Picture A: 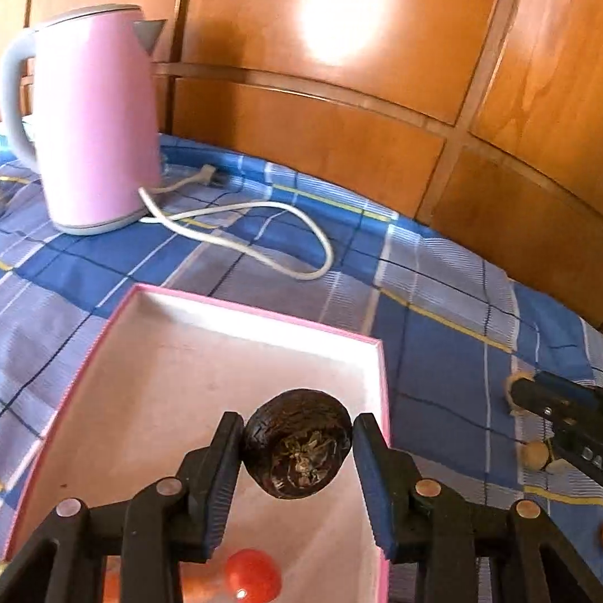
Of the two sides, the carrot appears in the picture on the left.
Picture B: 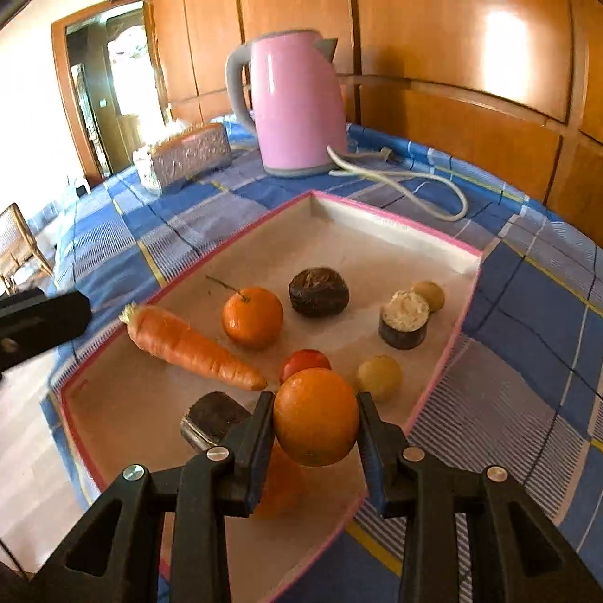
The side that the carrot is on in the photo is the left.
